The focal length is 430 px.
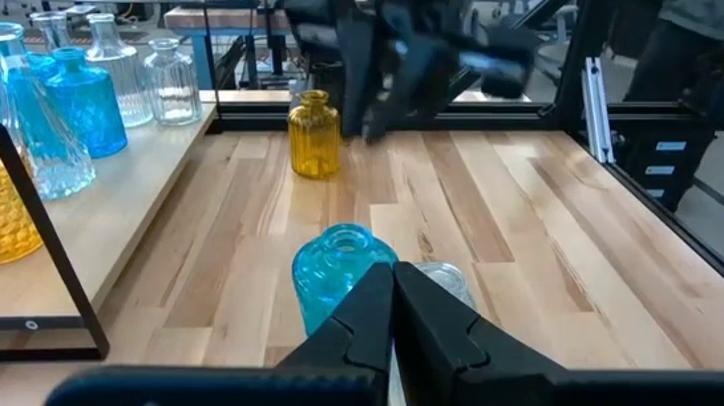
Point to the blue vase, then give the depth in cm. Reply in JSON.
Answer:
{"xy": [339, 270], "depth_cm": 26.2}

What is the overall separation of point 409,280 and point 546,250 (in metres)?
0.37

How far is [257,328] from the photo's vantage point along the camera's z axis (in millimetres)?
332

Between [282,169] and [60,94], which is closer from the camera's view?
[60,94]

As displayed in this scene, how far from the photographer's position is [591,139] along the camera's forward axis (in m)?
0.60

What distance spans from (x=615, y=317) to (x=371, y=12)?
0.31m

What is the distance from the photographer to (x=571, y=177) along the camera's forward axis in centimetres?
54.9

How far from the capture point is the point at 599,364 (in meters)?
0.31

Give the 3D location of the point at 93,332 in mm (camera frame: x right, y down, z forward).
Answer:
(-186, 90, 291)

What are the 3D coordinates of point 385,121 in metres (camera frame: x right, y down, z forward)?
(0.016, -0.055, 0.292)

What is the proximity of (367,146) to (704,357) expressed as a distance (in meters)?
0.43

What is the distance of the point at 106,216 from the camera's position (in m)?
0.38

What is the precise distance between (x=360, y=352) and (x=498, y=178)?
1.682ft

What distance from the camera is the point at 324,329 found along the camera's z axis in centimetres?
6.9

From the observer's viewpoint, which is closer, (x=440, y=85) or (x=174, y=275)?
(x=440, y=85)

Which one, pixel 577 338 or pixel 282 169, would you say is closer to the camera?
pixel 577 338

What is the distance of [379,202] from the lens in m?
0.49

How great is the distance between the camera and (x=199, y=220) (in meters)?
0.45
